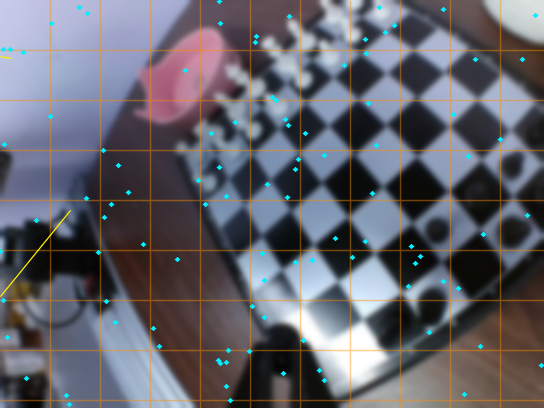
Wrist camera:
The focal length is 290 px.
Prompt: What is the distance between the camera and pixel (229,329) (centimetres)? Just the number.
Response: 24.6

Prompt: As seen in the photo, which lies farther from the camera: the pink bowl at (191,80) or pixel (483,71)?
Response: pink bowl at (191,80)

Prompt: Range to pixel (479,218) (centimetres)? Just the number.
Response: 14.7

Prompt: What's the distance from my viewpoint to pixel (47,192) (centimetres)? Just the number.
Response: 49.7

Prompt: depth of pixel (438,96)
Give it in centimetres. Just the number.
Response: 17.2

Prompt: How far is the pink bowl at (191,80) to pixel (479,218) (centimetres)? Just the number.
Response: 33.8

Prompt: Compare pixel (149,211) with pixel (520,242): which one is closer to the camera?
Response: pixel (520,242)

